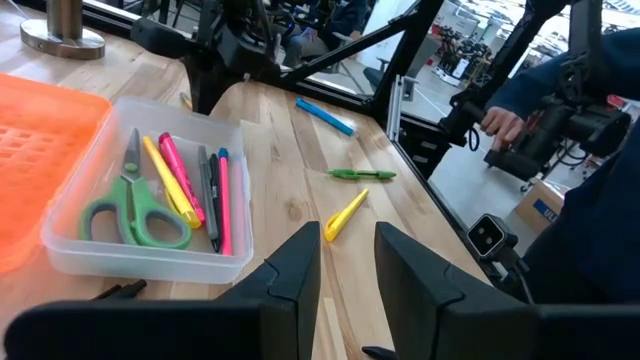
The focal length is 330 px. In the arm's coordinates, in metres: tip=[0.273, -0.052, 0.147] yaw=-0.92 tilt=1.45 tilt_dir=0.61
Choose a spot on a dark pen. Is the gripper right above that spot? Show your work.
Dark pen: at (208, 195)
Spot straight below the gripper: below the image
Error right in the image: about -0.083 m
Error up in the image: about 0.183 m
Image right, in the arm's axes = (cos(yaw), sin(yaw)) = (cos(-0.92), sin(-0.92)) = (0.606, -0.796)
Image up, in the arm's axes = (-sin(yaw), cos(yaw)) = (0.796, 0.606)
Move = error right * image right + error up * image up = -0.083 * (0.606, -0.796) + 0.183 * (0.796, 0.606) = (0.095, 0.177) m
New position = tip + move = (0.273, -0.052) + (0.095, 0.177) = (0.368, 0.125) m
Length of the move = sqrt(0.095^2 + 0.177^2) = 0.201 m
Lined up (within 0.02 m)? 0.201 >= 0.02, so no
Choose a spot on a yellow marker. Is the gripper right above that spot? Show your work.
Yellow marker: at (171, 180)
Spot straight below the gripper: below the image
Error right in the image: about -0.120 m
Error up in the image: about 0.183 m
Image right, in the arm's axes = (cos(yaw), sin(yaw)) = (cos(-0.92), sin(-0.92)) = (0.606, -0.796)
Image up, in the arm's axes = (-sin(yaw), cos(yaw)) = (0.796, 0.606)
Move = error right * image right + error up * image up = -0.120 * (0.606, -0.796) + 0.183 * (0.796, 0.606) = (0.073, 0.206) m
New position = tip + move = (0.273, -0.052) + (0.073, 0.206) = (0.346, 0.154) m
Length of the move = sqrt(0.073^2 + 0.206^2) = 0.219 m
Lined up (within 0.02 m)? 0.219 >= 0.02, so no
